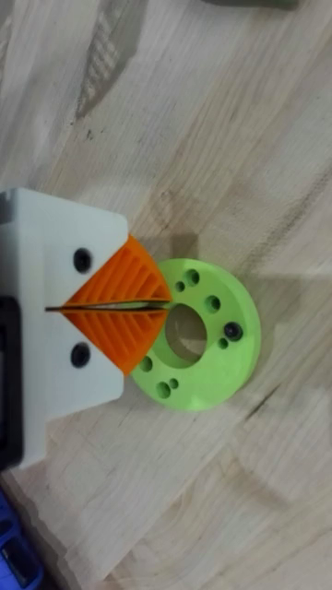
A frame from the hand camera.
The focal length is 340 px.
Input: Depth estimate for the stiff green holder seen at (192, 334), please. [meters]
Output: The stiff green holder seen at (192, 334) sits about 0.212 meters away.
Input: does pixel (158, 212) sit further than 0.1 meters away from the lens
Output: Yes.
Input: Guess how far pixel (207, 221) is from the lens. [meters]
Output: Pixel (207, 221) sits about 0.204 meters away.
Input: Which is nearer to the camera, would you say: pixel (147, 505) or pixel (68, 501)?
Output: Pixel (147, 505).
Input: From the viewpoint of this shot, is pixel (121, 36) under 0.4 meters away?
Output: Yes.
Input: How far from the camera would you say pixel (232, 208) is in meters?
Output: Its depth is about 0.195 meters.
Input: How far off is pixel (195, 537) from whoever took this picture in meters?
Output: 0.215 meters.
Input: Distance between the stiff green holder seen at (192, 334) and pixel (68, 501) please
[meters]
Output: Somewhere around 0.179 meters.
